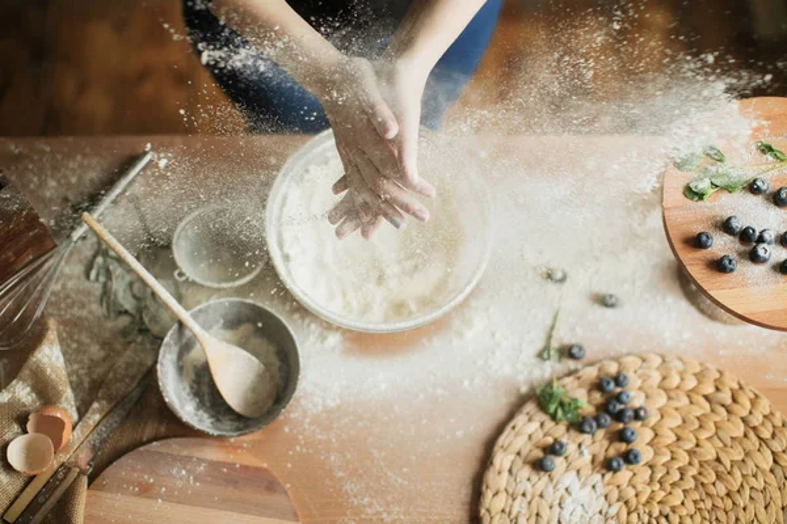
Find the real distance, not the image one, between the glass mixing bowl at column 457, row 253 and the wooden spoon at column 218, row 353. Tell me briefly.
Straight line: 263 mm.
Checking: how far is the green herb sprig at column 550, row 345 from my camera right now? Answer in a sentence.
The green herb sprig at column 550, row 345 sits about 1090 mm away.
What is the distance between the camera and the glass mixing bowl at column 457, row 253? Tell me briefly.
Estimated at 1038 mm.
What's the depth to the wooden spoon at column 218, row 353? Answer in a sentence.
It's 1025 mm away.
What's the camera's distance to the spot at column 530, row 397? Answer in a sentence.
I'd say 1076 mm.
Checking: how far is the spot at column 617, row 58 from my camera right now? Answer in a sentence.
That's 1062 mm.
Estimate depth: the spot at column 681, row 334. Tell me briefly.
1099 mm or so.
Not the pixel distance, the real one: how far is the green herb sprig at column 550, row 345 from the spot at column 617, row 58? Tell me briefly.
Approximately 312 mm.
